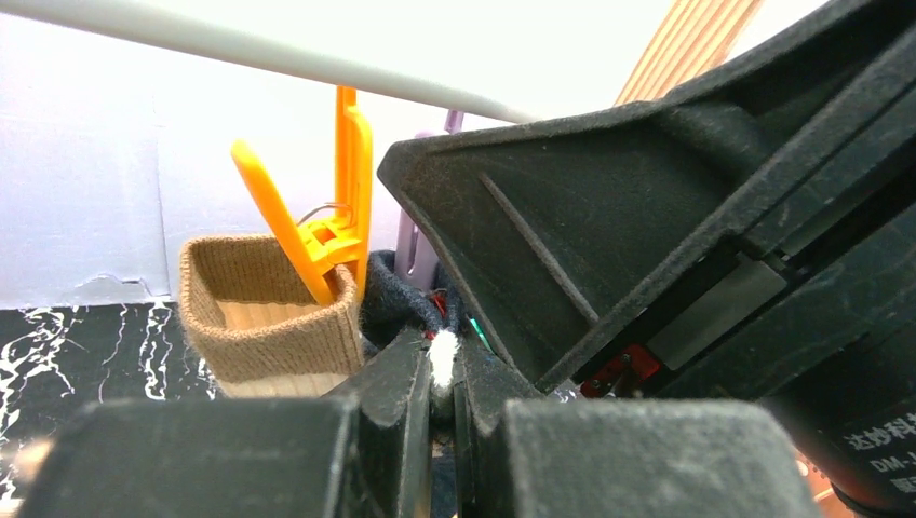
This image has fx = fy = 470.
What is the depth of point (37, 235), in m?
0.482
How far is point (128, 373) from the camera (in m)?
0.501
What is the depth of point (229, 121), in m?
0.472
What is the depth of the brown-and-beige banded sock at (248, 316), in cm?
12.4
